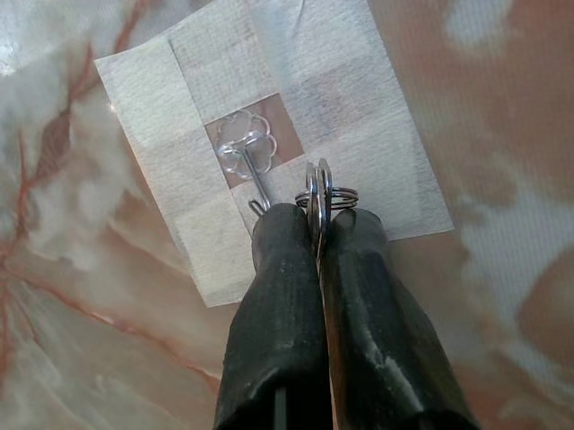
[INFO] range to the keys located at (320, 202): 11.0cm
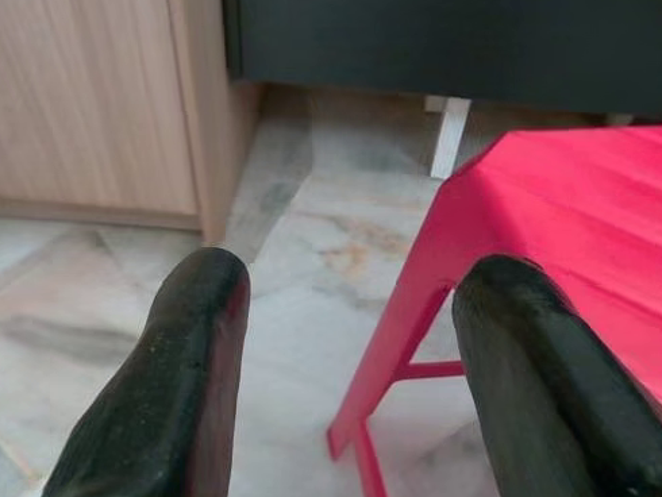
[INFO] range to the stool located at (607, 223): 28.9cm
